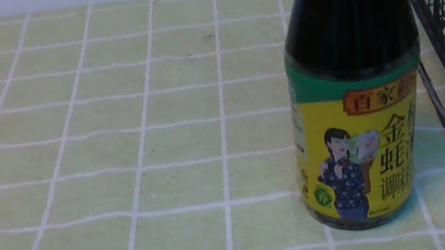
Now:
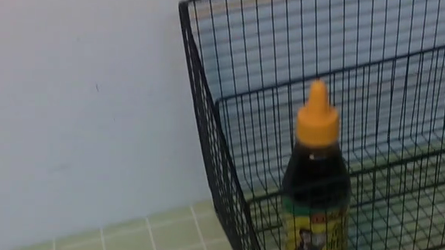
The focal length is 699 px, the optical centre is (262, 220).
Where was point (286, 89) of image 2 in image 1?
out of view
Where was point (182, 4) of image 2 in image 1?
out of view
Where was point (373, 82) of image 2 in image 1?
out of view
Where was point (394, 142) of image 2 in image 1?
out of view
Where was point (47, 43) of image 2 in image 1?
out of view
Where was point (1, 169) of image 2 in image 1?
out of view
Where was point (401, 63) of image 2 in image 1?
out of view
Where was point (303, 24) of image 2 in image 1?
out of view
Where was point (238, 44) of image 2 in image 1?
out of view
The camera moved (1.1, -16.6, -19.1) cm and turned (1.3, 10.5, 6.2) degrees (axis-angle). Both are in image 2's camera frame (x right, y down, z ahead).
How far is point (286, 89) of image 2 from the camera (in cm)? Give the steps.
In image 1: out of view, so can't triangulate
Depth by eye ≈ 67.3 cm
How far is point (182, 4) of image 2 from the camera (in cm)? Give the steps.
In image 1: out of view, so can't triangulate
Depth by eye ≈ 57.3 cm
